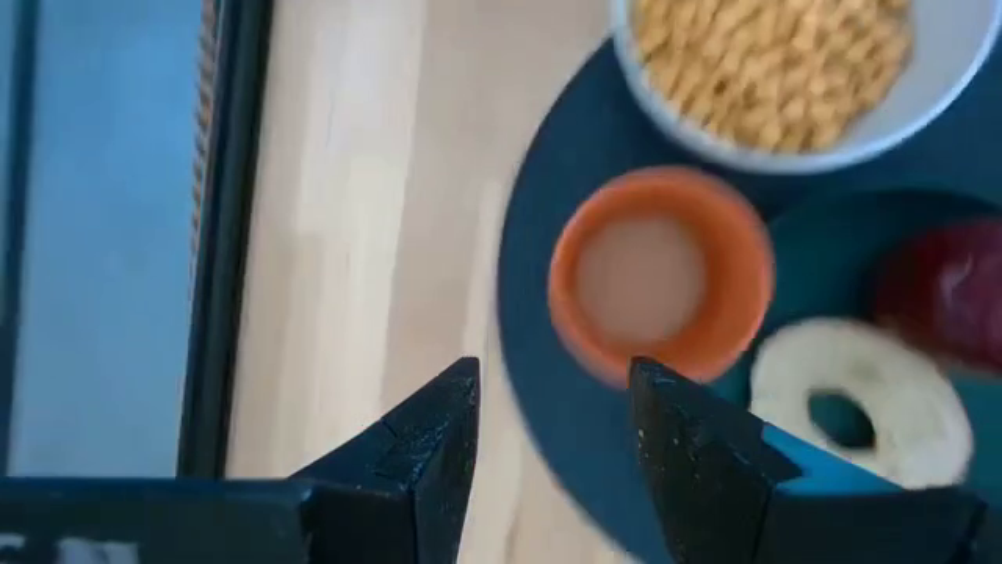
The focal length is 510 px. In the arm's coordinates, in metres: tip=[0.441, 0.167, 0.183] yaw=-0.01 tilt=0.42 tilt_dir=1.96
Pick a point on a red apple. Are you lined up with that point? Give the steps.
Red apple: pixel (937, 298)
Where the gripper would land: (570, 344)
Error right in the picture ≈ 0.144 m
Error up in the picture ≈ 0.017 m
Picture right, in the arm's axes = (cos(yaw), sin(yaw)) = (cos(-0.01), sin(-0.01)) = (1.000, -0.010)
Picture up, in the arm's axes = (-sin(yaw), cos(yaw)) = (0.010, 1.000)
Move = error right × picture right + error up × picture up = 0.144 × (1.000, -0.010) + 0.017 × (0.010, 1.000) = (0.144, 0.016) m
Goal = tip + move = (0.441, 0.167) + (0.144, 0.016) = (0.585, 0.183) m
Distance to move = √(0.144² + 0.016²) = 0.145 m
Lined up (within 0.02 m)? 0.145 ≥ 0.02, so no
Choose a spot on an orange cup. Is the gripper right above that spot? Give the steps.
Orange cup: pixel (674, 190)
Where the gripper would land: (570, 344)
Error right in the picture ≈ 0.039 m
Error up in the picture ≈ 0.059 m
Picture right, in the arm's axes = (cos(yaw), sin(yaw)) = (cos(-0.01), sin(-0.01)) = (1.000, -0.010)
Picture up, in the arm's axes = (-sin(yaw), cos(yaw)) = (0.010, 1.000)
Move = error right × picture right + error up × picture up = 0.039 × (1.000, -0.010) + 0.059 × (0.010, 1.000) = (0.040, 0.059) m
Goal = tip + move = (0.441, 0.167) + (0.040, 0.059) = (0.481, 0.226) m
Distance to move = √(0.040² + 0.059²) = 0.071 m
Lined up (within 0.02 m)? 0.071 ≥ 0.02, so no
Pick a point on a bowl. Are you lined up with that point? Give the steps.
Bowl: pixel (965, 46)
Where the gripper would land: (570, 344)
Error right in the picture ≈ 0.160 m
Error up in the picture ≈ 0.121 m
Picture right, in the arm's axes = (cos(yaw), sin(yaw)) = (cos(-0.01), sin(-0.01)) = (1.000, -0.010)
Picture up, in the arm's axes = (-sin(yaw), cos(yaw)) = (0.010, 1.000)
Move = error right × picture right + error up × picture up = 0.160 × (1.000, -0.010) + 0.121 × (0.010, 1.000) = (0.161, 0.119) m
Goal = tip + move = (0.441, 0.167) + (0.161, 0.119) = (0.602, 0.286) m
Distance to move = √(0.161² + 0.119²) = 0.200 m
Lined up (within 0.02 m)? 0.200 ≥ 0.02, so no
